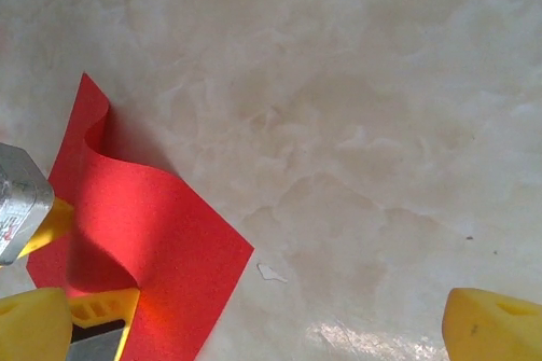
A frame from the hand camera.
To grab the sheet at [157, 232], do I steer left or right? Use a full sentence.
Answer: In this image, the sheet at [157, 232] sits on the gripper's left.
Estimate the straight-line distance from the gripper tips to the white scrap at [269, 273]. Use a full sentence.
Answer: From the end effector fingertips to the white scrap at [269, 273] it is 10.0cm.
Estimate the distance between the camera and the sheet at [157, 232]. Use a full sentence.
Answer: The sheet at [157, 232] has a depth from the camera of 23.9cm.
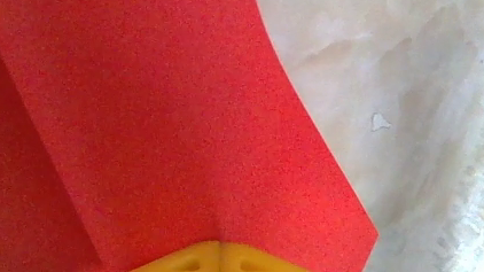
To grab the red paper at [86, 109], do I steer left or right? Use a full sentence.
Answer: In this image, the red paper at [86, 109] sits on the gripper's left.
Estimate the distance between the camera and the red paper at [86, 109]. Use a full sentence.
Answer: The red paper at [86, 109] has a depth from the camera of 7.8cm.
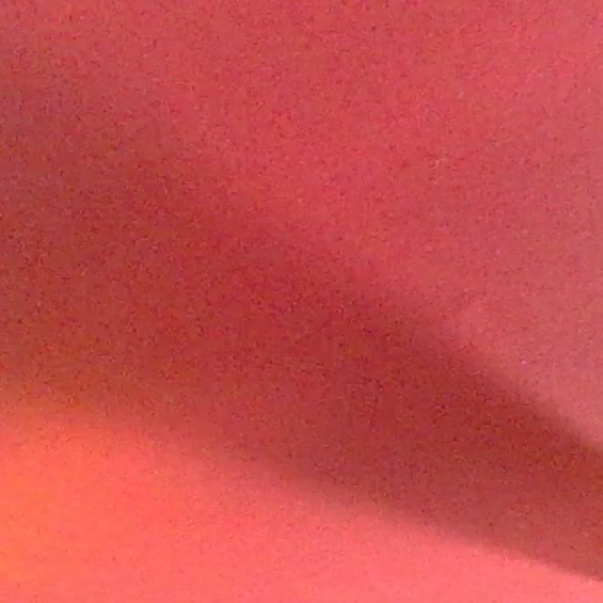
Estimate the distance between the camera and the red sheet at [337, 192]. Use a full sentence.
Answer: The red sheet at [337, 192] has a depth from the camera of 7.1cm.
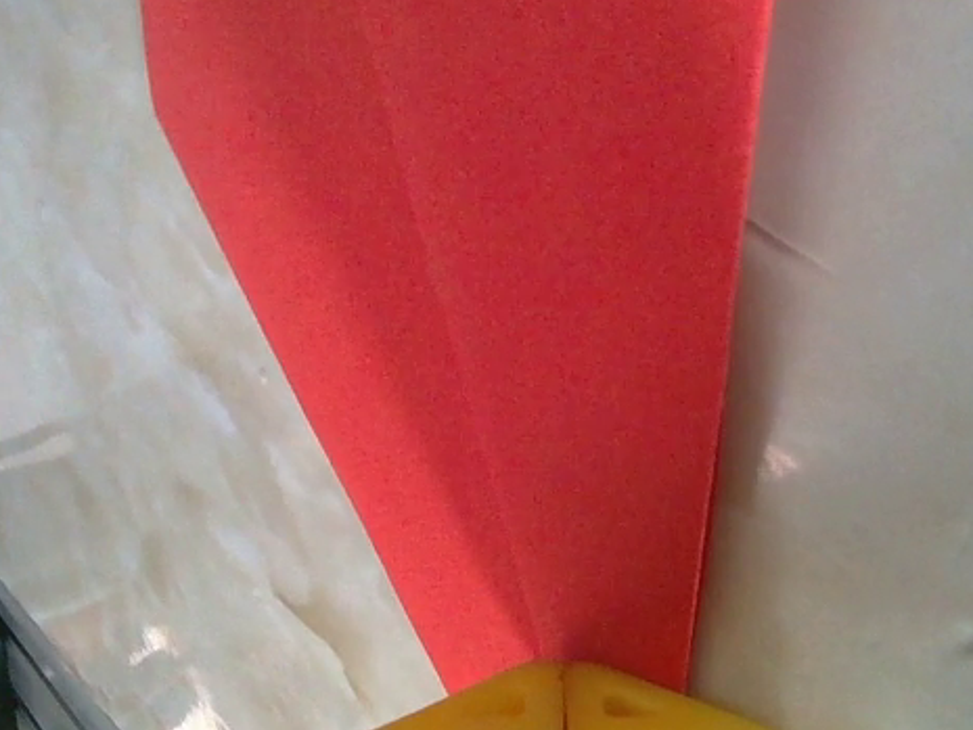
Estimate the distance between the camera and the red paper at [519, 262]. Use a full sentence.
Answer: The red paper at [519, 262] has a depth from the camera of 8.3cm.
